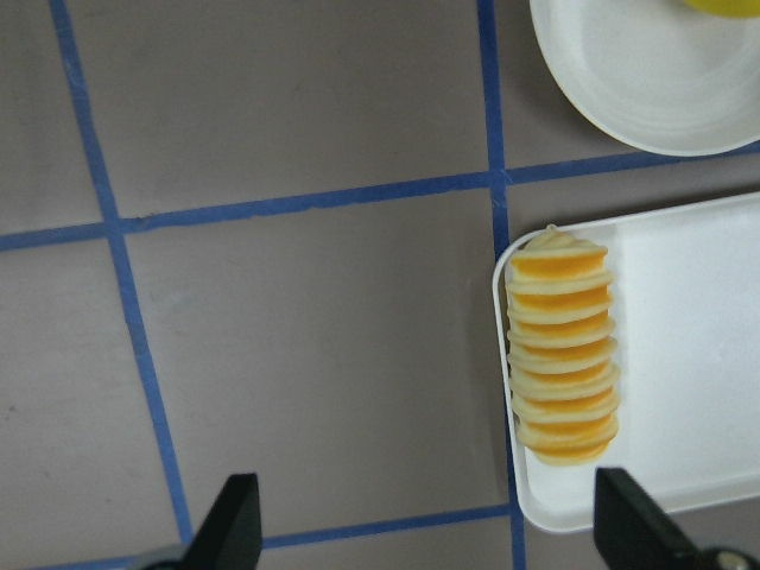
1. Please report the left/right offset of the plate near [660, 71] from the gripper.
right by 6.0 inches
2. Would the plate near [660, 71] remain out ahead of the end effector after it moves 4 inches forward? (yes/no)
yes
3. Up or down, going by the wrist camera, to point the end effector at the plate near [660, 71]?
up
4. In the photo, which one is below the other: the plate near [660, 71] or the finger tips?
the finger tips
